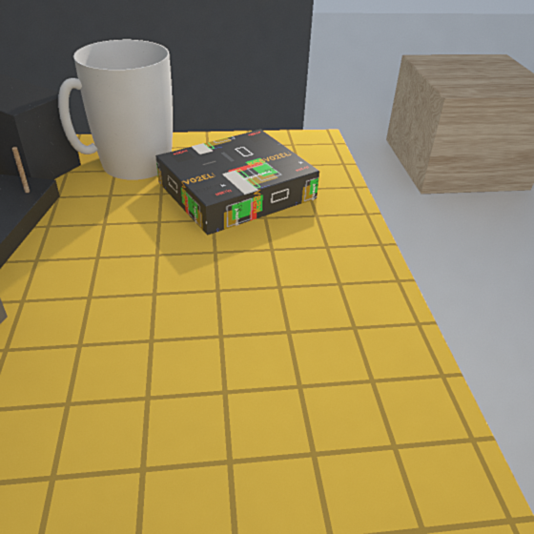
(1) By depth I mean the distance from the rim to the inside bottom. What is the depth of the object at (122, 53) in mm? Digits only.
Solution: 125
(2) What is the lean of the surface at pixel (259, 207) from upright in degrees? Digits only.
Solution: 0
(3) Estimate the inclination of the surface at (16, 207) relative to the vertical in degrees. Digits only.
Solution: 90
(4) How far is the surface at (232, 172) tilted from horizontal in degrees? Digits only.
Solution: 0
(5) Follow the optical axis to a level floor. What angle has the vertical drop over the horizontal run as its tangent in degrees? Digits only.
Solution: 39
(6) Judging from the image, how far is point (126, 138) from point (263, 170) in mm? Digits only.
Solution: 153
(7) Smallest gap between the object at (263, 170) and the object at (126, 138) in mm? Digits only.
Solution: 12
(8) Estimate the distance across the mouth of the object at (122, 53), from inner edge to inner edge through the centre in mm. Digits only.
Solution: 96
